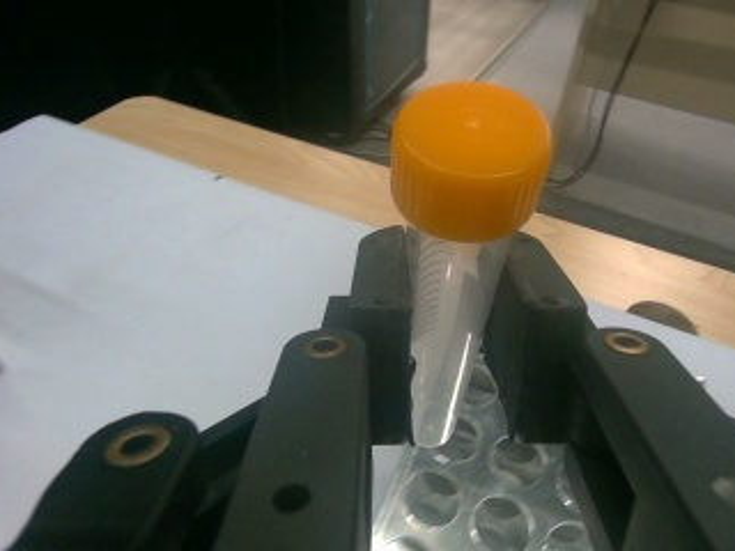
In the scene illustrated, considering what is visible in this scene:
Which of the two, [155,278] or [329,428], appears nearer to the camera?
[329,428]

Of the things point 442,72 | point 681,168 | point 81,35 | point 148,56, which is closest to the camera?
point 81,35

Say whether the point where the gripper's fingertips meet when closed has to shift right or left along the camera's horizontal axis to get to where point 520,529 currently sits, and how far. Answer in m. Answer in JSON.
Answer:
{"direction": "right", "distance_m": 0.030}

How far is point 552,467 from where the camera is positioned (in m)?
0.17

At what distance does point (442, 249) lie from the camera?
0.237 ft

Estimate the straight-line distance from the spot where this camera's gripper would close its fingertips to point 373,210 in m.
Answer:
0.31

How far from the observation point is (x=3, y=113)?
111.0cm

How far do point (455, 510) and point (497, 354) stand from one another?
94 millimetres

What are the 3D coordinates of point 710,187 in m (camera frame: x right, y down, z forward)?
(1.147, -0.296, 1.567)

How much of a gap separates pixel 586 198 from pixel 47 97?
57.32 inches

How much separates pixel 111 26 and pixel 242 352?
1.28 m

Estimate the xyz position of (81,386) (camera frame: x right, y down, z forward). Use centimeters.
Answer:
(-15.2, 6.0, 28.0)

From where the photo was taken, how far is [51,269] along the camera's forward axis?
0.34 m

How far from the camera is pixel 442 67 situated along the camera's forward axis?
2188mm

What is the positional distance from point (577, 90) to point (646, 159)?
0.53 m

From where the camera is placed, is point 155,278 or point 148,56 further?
point 148,56

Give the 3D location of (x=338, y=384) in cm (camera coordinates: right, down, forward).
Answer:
(-0.4, 1.4, 6.5)

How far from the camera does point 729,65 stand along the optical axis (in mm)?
1093

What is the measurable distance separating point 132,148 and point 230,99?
1.17m

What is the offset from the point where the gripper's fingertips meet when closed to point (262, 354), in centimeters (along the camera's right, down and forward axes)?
(-7.8, 3.9, 18.1)

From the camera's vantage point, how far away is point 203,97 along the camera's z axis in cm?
151.2

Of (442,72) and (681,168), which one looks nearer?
(681,168)

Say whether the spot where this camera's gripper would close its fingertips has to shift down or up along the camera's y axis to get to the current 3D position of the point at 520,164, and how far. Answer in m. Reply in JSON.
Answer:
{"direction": "up", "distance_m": 0.020}

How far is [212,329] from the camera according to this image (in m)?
0.30

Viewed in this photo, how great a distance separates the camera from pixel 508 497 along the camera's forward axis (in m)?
0.16

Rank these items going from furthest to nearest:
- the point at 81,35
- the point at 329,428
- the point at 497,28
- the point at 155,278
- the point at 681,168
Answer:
the point at 497,28 → the point at 681,168 → the point at 81,35 → the point at 155,278 → the point at 329,428

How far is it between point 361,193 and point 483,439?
290 mm
